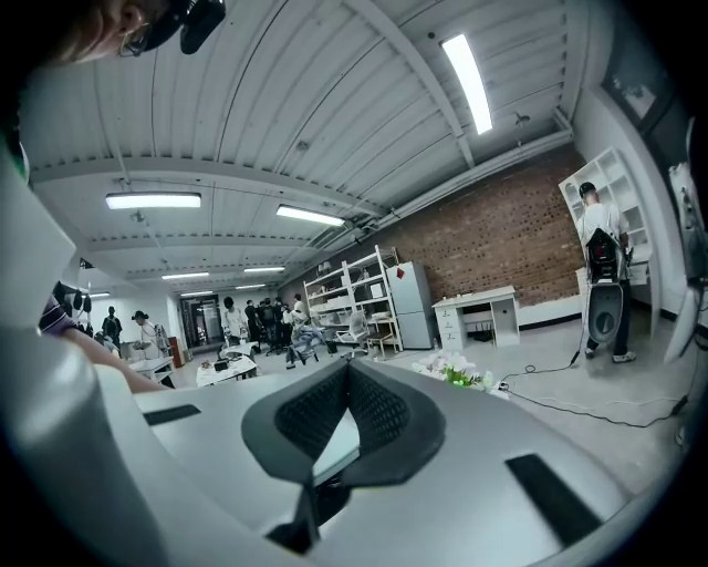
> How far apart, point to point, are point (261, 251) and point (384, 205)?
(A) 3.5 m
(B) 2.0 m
(A) 3.5 m
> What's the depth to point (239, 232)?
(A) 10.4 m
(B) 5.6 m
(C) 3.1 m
(C) 3.1 m
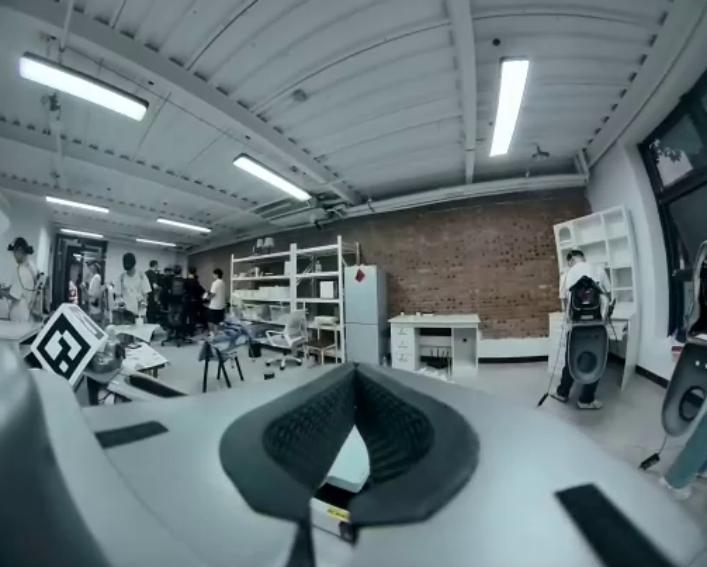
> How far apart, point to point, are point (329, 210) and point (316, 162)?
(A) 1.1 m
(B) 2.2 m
(A) 1.1 m
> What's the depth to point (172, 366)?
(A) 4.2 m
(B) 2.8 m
(B) 2.8 m
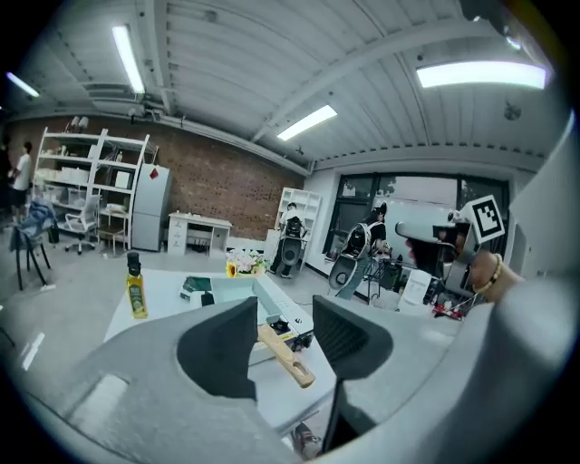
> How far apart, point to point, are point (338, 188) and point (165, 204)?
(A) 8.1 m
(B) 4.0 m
(B) 4.0 m
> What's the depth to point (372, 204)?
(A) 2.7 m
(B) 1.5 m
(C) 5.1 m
(A) 2.7 m
